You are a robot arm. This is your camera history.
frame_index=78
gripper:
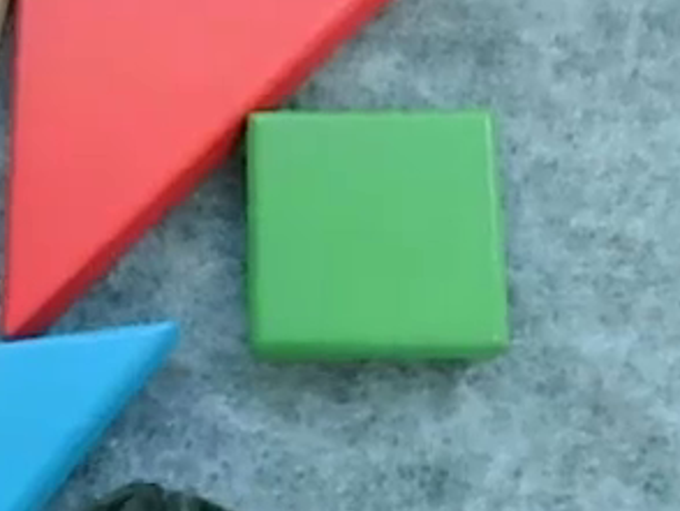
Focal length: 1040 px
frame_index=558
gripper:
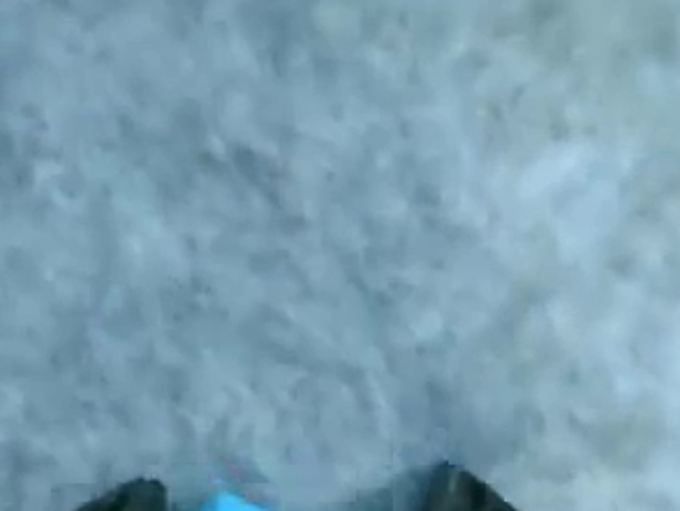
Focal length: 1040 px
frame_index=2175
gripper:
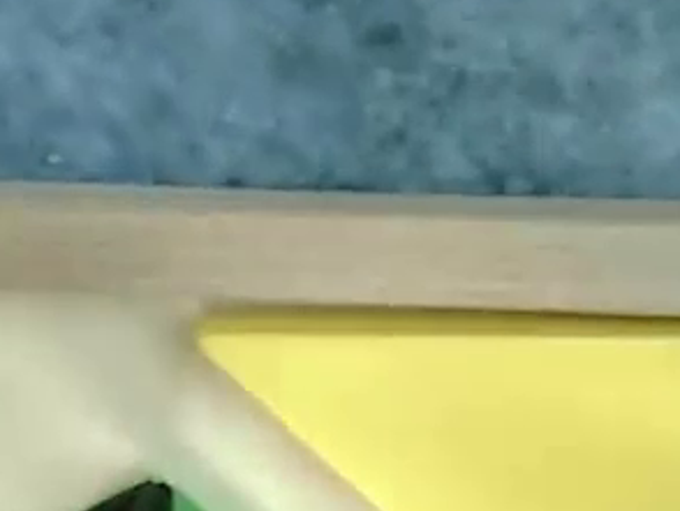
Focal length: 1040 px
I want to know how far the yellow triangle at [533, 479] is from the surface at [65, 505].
0.056 m
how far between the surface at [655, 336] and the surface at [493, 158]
0.026 m
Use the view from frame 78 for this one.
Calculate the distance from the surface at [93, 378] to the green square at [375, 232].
0.043 m
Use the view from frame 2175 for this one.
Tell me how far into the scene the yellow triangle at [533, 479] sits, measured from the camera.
0.123 m
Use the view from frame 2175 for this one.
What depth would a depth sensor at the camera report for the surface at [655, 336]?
0.118 m
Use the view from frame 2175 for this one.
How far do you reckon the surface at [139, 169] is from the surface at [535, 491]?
0.059 m
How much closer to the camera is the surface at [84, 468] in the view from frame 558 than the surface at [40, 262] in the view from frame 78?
0.033 m
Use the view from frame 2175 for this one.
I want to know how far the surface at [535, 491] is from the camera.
0.124 m
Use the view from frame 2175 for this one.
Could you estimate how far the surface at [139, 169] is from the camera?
0.112 m
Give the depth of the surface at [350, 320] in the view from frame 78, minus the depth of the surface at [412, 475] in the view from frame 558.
0.029 m
